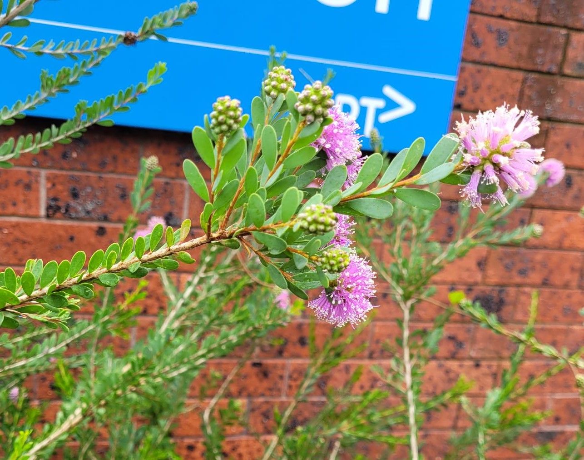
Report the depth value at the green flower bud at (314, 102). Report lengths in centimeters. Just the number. 22
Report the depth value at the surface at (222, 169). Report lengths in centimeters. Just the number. 23
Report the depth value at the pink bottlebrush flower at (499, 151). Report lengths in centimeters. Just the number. 24
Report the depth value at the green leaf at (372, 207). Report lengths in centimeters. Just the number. 23
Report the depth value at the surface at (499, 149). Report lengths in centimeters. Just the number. 23
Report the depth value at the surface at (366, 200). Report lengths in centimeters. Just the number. 23
